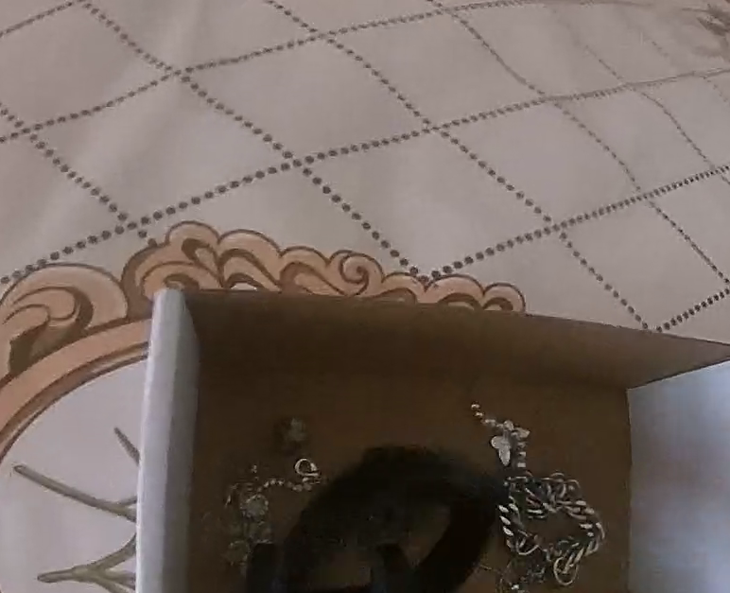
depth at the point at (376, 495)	17.6 cm
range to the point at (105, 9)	20.8 cm
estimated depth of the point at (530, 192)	23.2 cm
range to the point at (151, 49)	20.8 cm
